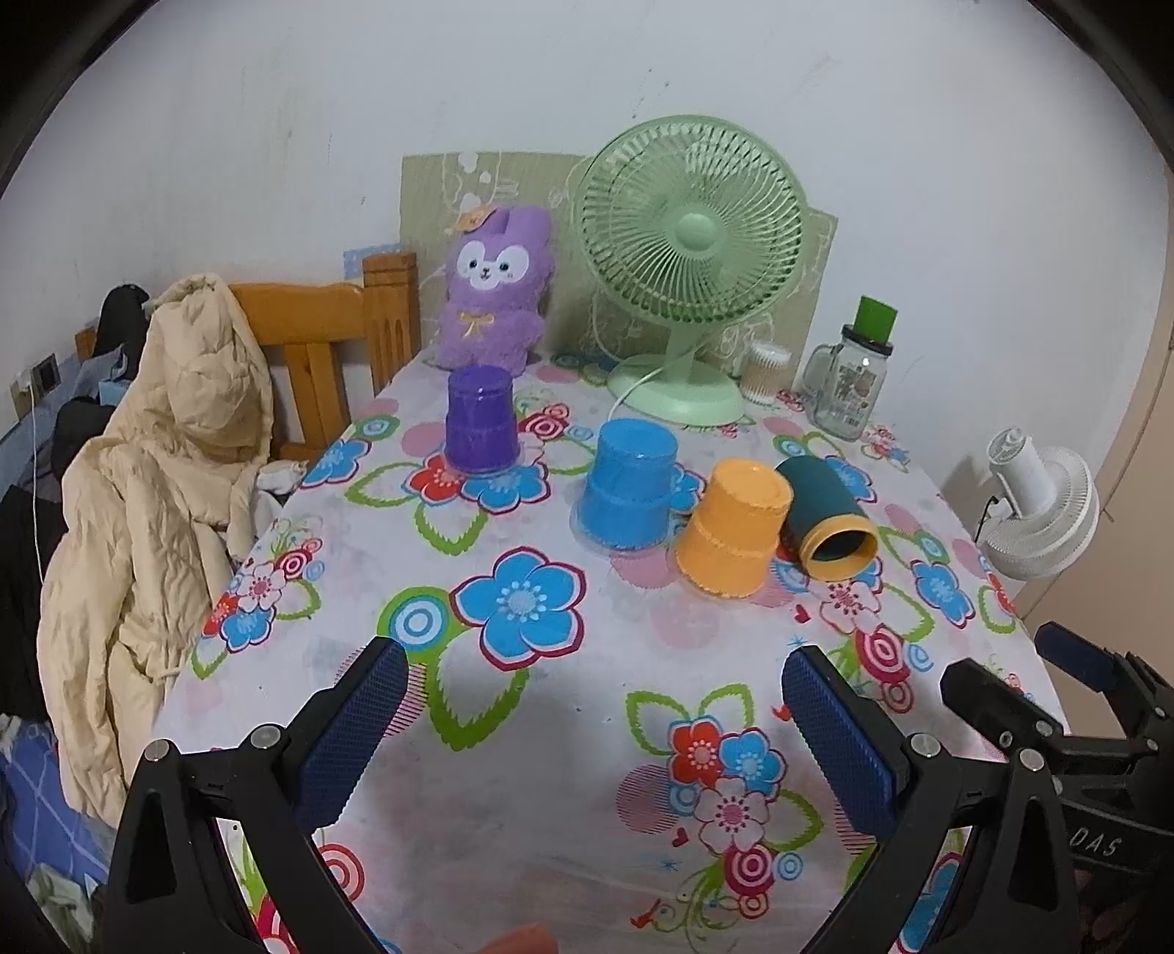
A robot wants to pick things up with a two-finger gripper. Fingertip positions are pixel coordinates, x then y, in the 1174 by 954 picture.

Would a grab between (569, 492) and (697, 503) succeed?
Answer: No

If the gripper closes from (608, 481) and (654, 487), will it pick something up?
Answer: No

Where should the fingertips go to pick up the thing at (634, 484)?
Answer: [[576, 467], [683, 488]]

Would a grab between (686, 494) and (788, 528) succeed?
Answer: Yes

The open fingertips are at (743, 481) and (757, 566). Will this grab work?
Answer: Yes

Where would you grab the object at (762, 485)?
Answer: [[683, 498], [790, 543]]

